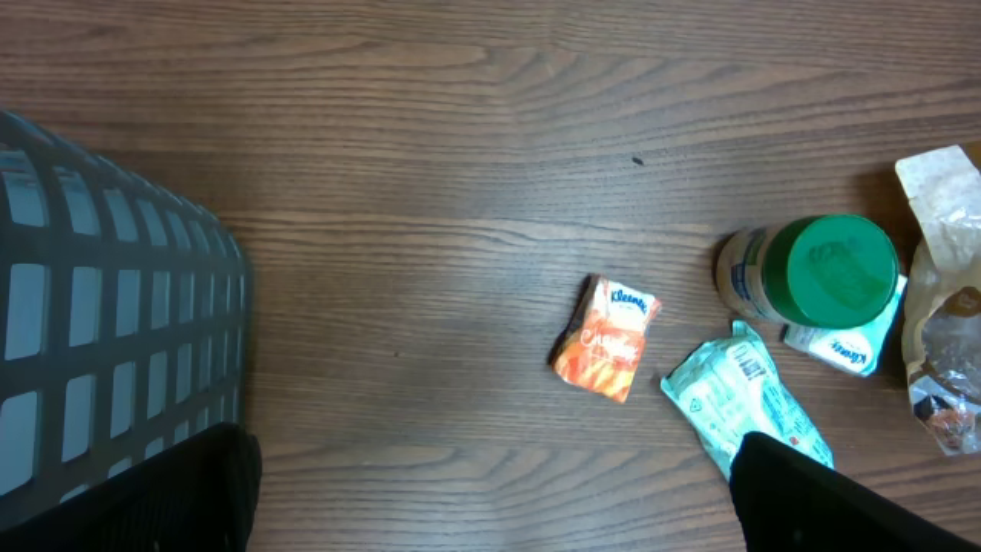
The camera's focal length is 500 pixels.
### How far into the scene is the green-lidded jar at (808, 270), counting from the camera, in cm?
~27.7 centimeters

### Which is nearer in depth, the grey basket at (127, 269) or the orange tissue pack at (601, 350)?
The grey basket

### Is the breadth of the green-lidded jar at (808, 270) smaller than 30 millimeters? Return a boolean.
False

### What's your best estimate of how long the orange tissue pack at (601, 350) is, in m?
~0.072 meters

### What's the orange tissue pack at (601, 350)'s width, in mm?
~51 millimeters

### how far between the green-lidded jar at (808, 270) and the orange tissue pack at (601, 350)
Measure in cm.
~12.8 centimeters

